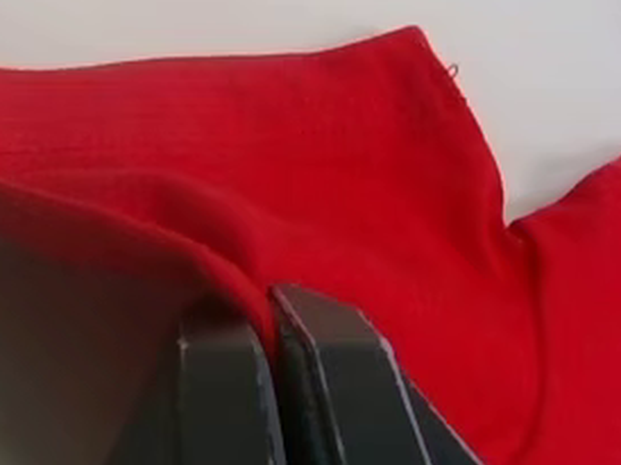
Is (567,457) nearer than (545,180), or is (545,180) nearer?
(567,457)

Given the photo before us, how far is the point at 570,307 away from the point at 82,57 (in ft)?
0.26

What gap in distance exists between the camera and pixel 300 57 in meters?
0.14

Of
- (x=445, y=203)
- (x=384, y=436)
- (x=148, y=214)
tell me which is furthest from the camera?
(x=445, y=203)

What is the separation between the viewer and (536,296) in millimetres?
129

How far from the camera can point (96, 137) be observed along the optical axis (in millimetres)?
110

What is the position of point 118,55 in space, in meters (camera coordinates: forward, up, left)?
(0.136, 0.028, 0.030)

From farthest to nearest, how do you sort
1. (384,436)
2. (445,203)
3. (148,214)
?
(445,203), (148,214), (384,436)

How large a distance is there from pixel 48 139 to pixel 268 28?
56mm

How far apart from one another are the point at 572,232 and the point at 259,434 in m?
0.09

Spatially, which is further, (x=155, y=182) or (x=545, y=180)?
(x=545, y=180)

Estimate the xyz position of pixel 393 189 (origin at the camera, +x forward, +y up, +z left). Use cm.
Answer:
(12.9, 0.6, -1.1)

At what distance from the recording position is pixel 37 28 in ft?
0.43

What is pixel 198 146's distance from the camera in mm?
120

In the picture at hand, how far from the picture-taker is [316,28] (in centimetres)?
15.6

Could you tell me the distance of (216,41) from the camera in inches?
5.73

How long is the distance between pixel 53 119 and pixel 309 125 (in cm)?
3.8

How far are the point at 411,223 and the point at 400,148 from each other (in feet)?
0.04

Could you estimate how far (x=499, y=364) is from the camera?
0.390 ft

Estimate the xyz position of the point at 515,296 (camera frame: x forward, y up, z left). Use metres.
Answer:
(0.128, -0.009, -0.027)

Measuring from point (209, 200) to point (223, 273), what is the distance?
0.01m

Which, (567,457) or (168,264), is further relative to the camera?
(567,457)

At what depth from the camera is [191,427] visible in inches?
2.49
